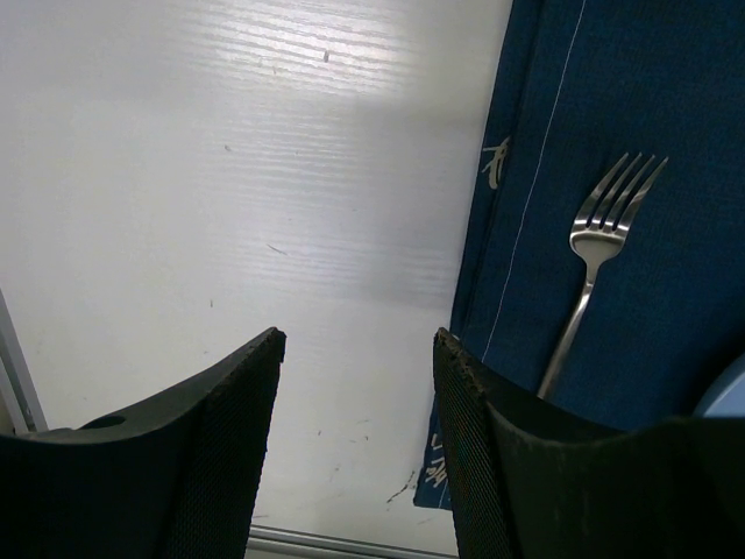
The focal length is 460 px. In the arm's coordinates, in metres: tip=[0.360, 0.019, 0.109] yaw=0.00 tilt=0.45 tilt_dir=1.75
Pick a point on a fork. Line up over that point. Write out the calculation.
Fork: at (601, 226)
Going straight down, the gripper lands at: (378, 236)
Offset right in the picture ≈ 0.108 m
Offset up in the picture ≈ 0.011 m
Picture right, in the arm's axes = (cos(yaw), sin(yaw)) = (cos(0.00), sin(0.00)) = (1.000, 0.000)
Picture up, in the arm's axes = (-sin(yaw), cos(yaw)) = (0.000, 1.000)
Move = offset right * picture right + offset up * picture up = 0.108 * (1.000, 0.000) + 0.011 * (0.000, 1.000) = (0.108, 0.011) m
Goal = tip + move = (0.360, 0.019) + (0.108, 0.011) = (0.468, 0.030) m
Distance to move = sqrt(0.108^2 + 0.011^2) = 0.109 m
Lined up to begin with (within 0.02 m)? 0.109 >= 0.02, so no
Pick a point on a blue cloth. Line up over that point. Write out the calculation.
Blue cloth: at (632, 75)
Going straight down, the gripper lands at: (378, 236)
Offset right in the picture ≈ 0.106 m
Offset up in the picture ≈ 0.078 m
Picture right, in the arm's axes = (cos(yaw), sin(yaw)) = (cos(0.00), sin(0.00)) = (1.000, 0.000)
Picture up, in the arm's axes = (-sin(yaw), cos(yaw)) = (0.000, 1.000)
Move = offset right * picture right + offset up * picture up = 0.106 * (1.000, 0.000) + 0.078 * (0.000, 1.000) = (0.106, 0.078) m
Goal = tip + move = (0.360, 0.019) + (0.106, 0.078) = (0.466, 0.097) m
Distance to move = sqrt(0.106^2 + 0.078^2) = 0.132 m
Lined up to begin with (within 0.02 m)? 0.132 >= 0.02, so no
